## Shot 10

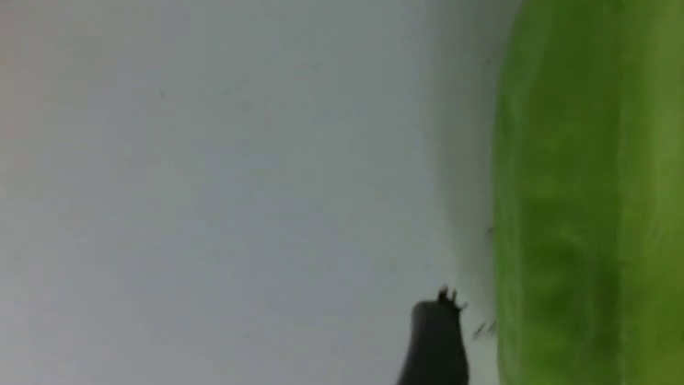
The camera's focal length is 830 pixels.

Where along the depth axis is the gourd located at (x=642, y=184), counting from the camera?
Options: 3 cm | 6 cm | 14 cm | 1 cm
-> 14 cm
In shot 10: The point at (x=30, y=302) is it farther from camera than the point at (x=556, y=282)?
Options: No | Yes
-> Yes
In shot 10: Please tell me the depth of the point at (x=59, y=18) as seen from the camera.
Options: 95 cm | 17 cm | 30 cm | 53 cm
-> 17 cm
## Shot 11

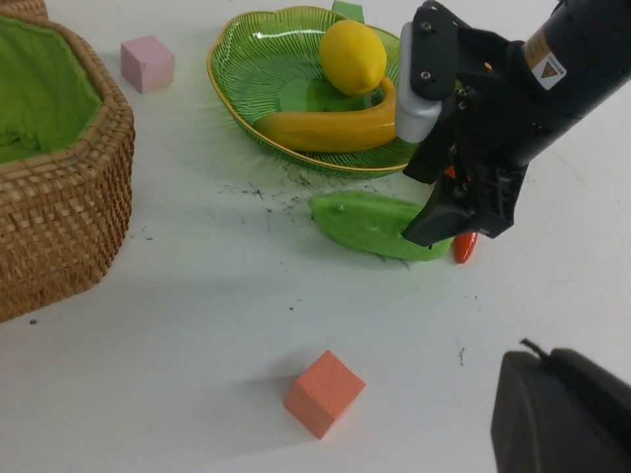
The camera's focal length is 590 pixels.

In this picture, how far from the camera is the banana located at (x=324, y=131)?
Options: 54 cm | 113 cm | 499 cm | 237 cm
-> 54 cm
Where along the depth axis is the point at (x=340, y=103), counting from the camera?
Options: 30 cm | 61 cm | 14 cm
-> 61 cm
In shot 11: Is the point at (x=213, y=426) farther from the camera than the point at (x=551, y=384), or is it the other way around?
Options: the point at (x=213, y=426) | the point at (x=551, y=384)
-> the point at (x=213, y=426)
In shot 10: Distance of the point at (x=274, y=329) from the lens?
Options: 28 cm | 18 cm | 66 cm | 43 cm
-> 18 cm
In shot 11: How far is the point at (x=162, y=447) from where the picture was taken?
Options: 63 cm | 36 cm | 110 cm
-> 36 cm
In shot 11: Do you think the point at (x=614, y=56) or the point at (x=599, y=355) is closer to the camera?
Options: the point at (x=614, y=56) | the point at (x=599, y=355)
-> the point at (x=614, y=56)
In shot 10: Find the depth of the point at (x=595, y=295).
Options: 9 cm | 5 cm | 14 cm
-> 14 cm
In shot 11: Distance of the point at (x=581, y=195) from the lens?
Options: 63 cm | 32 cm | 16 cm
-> 63 cm
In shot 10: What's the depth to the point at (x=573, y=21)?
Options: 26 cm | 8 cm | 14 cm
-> 14 cm
